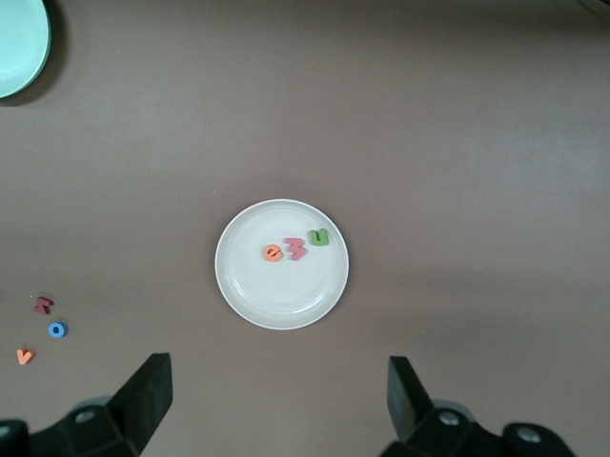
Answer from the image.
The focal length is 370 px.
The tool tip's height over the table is 406 mm.
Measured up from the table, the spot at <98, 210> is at 0 mm.
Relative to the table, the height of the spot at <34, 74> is 19 mm.
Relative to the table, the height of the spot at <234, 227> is 17 mm.
